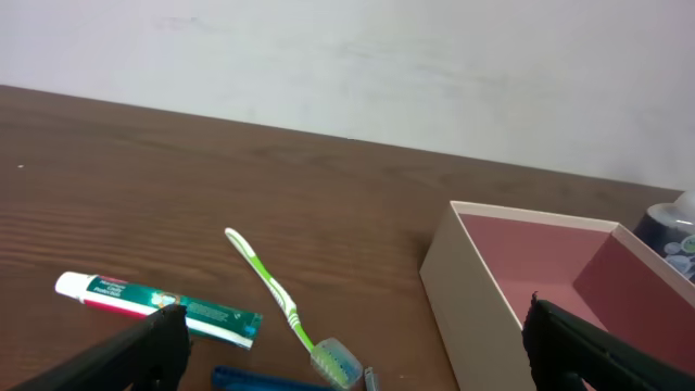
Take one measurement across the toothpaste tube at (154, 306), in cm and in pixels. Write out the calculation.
Actual size ≈ 14.6 cm
Endpoints: (57, 282), (255, 332)
Size in the image = √((255 − 57)² + (332 − 282)²) = 204 px
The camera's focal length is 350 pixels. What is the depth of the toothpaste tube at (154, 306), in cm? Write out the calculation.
Distance from the camera = focal length × actual size / size in the image = 350 × 14.6 / 204 = 25.0 cm
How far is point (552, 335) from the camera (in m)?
0.082
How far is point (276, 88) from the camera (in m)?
0.564
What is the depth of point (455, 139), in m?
0.645
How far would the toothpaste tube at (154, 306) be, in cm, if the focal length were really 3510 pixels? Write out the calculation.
Distance from the camera = focal length × actual size / size in the image = 3510 × 14.6 / 204 = 251.2 cm
